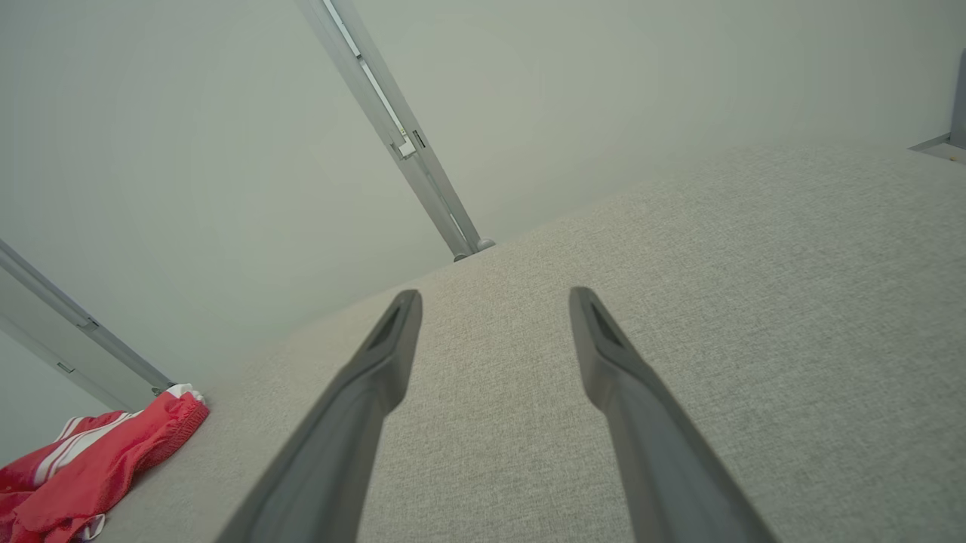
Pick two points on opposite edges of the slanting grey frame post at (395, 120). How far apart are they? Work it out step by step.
Actual size ≈ 7.5 cm
Opposite edges: (377, 132), (411, 111)
Size in the image = √((411 - 377)² + (132 - 111)²) = 40 px
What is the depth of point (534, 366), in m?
0.274
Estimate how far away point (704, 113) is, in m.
0.671
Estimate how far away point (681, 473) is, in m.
0.059
